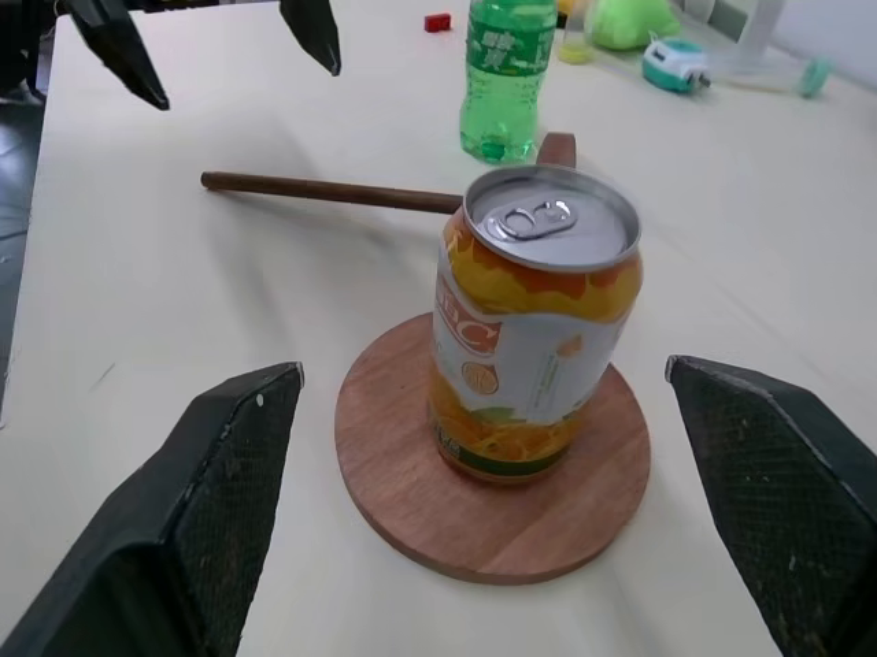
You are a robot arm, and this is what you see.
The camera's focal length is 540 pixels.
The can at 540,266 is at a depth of 0.15 meters.
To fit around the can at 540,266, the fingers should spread 0.06 meters.
